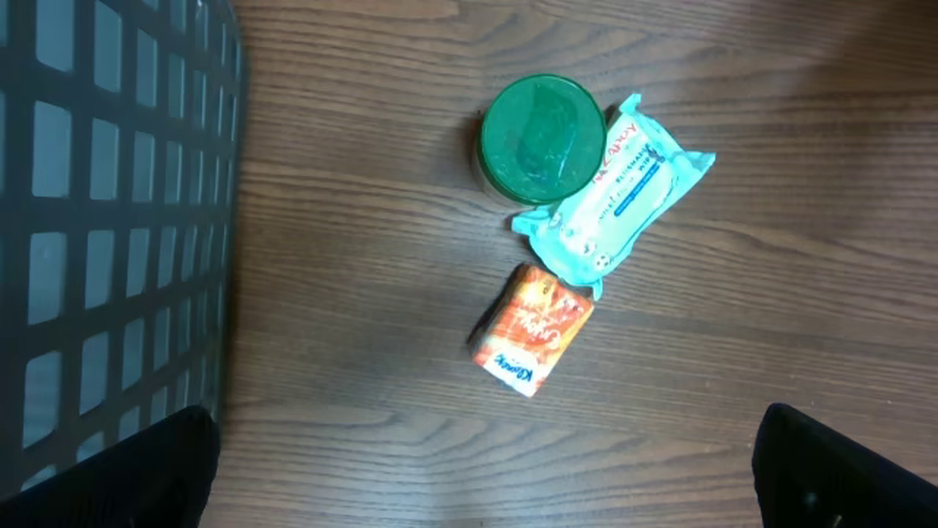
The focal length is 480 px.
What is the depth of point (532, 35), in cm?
32.1
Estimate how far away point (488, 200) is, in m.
0.33
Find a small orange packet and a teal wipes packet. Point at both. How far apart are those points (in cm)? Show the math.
Small orange packet: pixel (543, 313), depth ≈ 30.9 cm
Teal wipes packet: pixel (584, 229), depth ≈ 30.6 cm
Gap in the image plane ≈ 6.0 cm
Depth gap = 30.9 - 30.6 = 0.3 cm
Distance = sqrt(gap in the image plane^2 + depth gap^2) = sqrt(6.0^2 + 0.3^2) = 6.0 cm
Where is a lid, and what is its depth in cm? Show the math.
Position in the image: (543, 144)
Edges: (530, 204), (555, 76)
Size in pixels = sqrt((555 - 530)^2 + (204 - 76)^2) = 130 px
Real size ≈ 6.5 cm
Distance from the camera = focal length * real size / size in pixels = 480 * 6.5 / 130 = 24.0 cm
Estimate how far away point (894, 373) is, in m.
0.36
